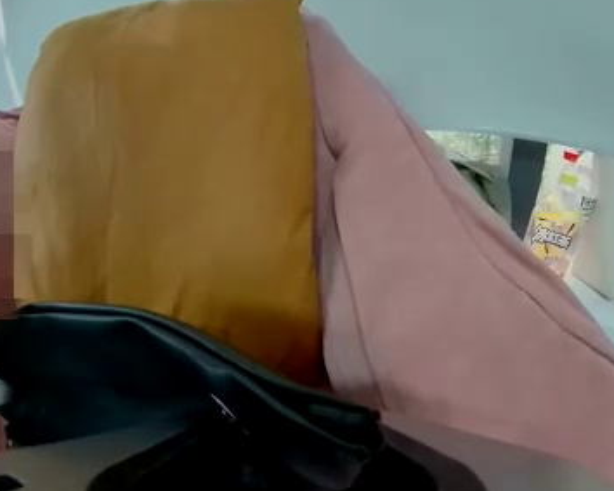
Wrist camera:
which nearer point <406, 247> or point <261, 77>: Point <406, 247>.
which nearer point <302, 51> or point <144, 59>: Point <144, 59>.
which nearer point <505, 198> or point <332, 37>: Point <332, 37>.
Distance (point <406, 247>, point <261, 77>): 0.20 m.
distance point <302, 51> to point <191, 162>: 0.17 m.
